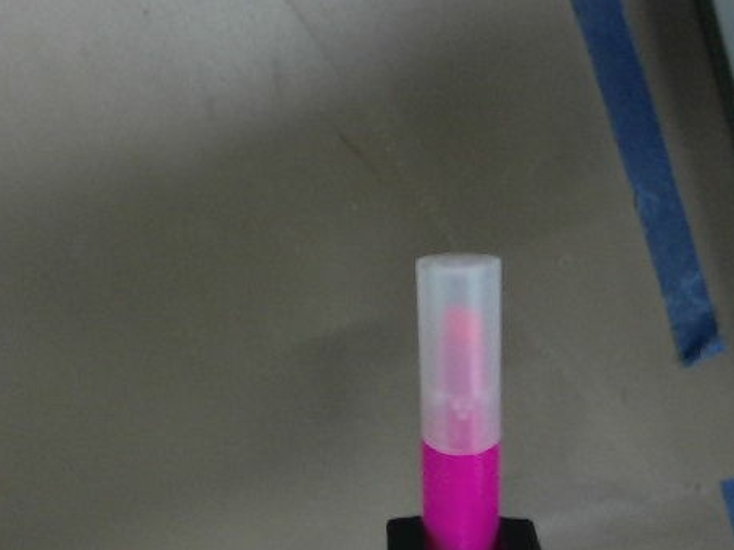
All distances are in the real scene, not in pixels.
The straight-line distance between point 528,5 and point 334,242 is 7.0 centimetres.
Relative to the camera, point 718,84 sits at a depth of 16.3 centimetres.
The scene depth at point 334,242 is 18.3 centimetres.
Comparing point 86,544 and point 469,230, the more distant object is point 86,544.
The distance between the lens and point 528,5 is 16.7 centimetres.
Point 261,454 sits 19.5 centimetres from the camera.
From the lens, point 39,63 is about 18.7 centimetres away.
